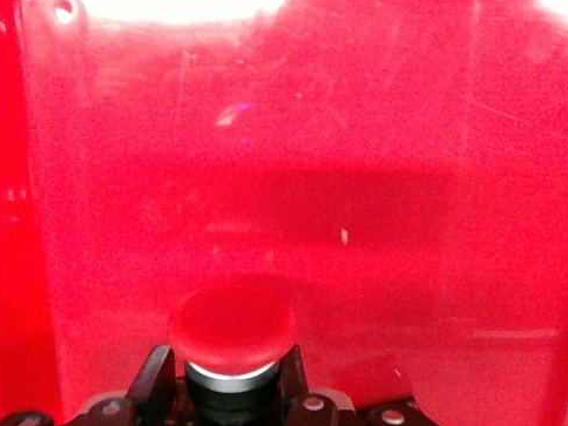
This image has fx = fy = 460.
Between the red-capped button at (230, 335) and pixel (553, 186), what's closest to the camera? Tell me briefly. The red-capped button at (230, 335) is closer.
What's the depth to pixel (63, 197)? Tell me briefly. 6.5 inches from the camera.
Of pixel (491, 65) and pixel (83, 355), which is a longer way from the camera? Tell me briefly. Pixel (83, 355) is the farther one.
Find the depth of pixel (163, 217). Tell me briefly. 6.6 inches from the camera.
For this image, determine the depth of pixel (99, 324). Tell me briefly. It's 7.1 inches away.
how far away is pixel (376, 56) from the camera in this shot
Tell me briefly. Depth: 6.2 inches.
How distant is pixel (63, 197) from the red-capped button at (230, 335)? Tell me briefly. 3.5 inches or so.
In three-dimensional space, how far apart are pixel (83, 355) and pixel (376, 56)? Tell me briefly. Around 6.4 inches.
